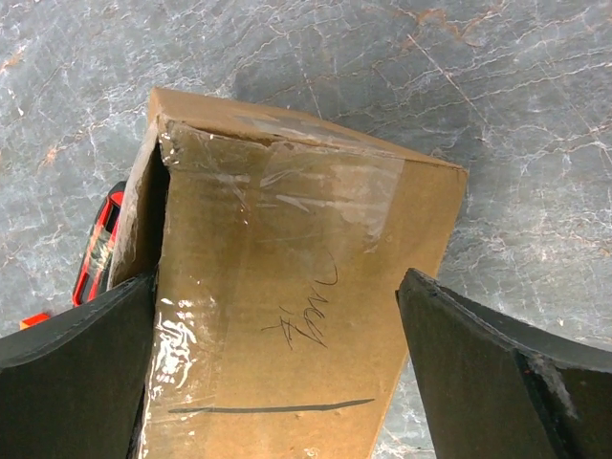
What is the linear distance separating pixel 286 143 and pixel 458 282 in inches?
7.73

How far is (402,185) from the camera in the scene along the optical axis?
0.485 feet

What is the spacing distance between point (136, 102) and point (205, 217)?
0.27 metres

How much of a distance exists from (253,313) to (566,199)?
8.01 inches

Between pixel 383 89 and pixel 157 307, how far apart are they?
0.21 m

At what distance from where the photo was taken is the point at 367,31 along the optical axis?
10.56 inches

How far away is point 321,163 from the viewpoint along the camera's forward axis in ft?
0.43

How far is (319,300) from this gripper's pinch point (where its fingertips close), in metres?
0.02

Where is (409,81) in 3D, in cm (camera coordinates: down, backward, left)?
(-9.3, -26.5, -6.5)

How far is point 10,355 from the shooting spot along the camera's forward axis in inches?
2.82

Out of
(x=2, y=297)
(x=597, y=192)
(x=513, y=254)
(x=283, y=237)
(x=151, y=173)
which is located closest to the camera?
(x=151, y=173)

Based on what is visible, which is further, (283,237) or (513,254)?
(513,254)

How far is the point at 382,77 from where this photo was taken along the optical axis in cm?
27.1

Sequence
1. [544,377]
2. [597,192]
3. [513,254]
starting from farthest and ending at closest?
[513,254] > [597,192] > [544,377]

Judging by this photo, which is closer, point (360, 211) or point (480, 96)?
point (360, 211)

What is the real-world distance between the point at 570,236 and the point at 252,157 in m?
0.21

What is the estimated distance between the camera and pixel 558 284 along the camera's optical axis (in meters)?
0.26

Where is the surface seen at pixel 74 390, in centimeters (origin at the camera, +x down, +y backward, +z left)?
(3.4, -8.4, 4.9)

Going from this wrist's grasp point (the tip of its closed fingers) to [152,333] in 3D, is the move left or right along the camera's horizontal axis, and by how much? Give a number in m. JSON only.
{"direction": "left", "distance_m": 0.041}

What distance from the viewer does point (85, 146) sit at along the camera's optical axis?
379 millimetres

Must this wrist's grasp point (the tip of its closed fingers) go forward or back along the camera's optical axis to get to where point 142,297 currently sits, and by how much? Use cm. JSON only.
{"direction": "back", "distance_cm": 2.4}

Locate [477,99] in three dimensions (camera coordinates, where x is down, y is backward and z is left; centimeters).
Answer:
(-7.8, -25.3, -10.3)

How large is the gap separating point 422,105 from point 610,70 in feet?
0.32

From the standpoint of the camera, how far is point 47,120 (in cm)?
39.0

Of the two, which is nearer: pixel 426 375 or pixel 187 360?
pixel 426 375

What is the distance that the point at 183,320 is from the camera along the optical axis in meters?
0.14

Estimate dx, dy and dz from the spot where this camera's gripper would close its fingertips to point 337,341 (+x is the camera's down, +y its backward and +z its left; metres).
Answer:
(0.027, -0.014, -0.022)
